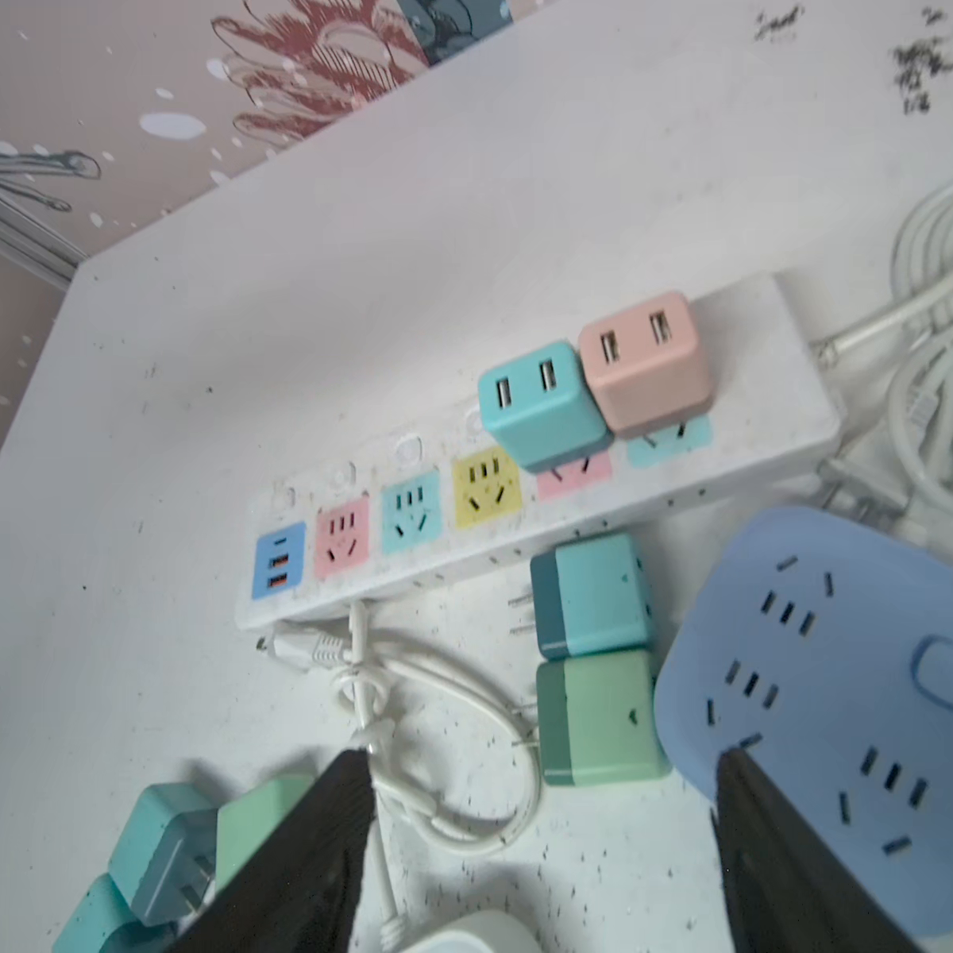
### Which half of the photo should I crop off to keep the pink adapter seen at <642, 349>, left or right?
left

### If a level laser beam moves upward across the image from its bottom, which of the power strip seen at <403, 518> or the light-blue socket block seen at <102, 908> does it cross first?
the light-blue socket block

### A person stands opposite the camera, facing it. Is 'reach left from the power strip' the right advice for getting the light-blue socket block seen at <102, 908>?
no

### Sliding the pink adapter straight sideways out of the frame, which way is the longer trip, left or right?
left

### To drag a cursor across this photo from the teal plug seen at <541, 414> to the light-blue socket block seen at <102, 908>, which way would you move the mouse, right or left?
left

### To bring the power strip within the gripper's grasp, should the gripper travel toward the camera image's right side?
no

